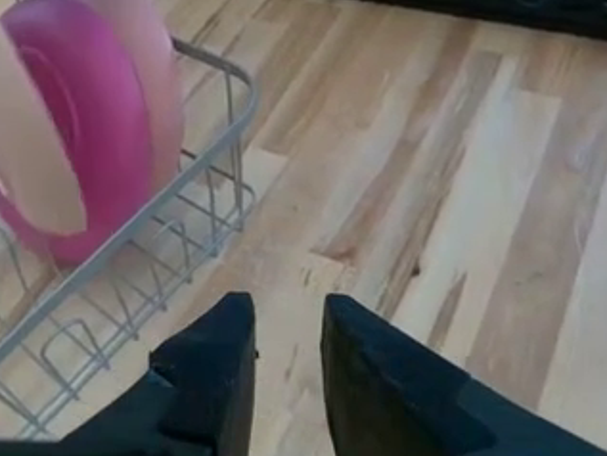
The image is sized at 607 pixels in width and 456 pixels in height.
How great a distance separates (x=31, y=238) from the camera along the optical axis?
1.446 feet

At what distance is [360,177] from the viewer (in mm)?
501

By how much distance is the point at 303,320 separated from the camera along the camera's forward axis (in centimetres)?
42.8

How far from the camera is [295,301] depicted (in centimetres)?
43.7

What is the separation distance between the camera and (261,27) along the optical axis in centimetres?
62.9

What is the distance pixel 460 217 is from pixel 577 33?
23.1 centimetres

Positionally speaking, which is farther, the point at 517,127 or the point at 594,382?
the point at 517,127

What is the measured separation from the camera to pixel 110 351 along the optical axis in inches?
16.53

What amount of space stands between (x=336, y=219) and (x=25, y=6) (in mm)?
269

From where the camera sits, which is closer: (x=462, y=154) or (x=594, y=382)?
(x=594, y=382)

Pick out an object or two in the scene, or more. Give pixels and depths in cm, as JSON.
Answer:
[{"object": "magenta plate", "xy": [94, 94], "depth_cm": 36.8}]

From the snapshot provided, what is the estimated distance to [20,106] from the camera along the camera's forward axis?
268mm

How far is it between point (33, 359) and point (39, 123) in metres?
0.213

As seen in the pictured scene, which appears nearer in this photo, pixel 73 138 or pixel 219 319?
pixel 219 319

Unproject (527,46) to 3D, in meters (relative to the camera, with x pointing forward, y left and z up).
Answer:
(0.577, -0.194, 0.160)

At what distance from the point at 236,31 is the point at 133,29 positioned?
262mm

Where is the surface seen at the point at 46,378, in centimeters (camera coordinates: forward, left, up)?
(41.0, 17.9, -10.5)

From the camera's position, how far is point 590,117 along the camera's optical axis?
521mm
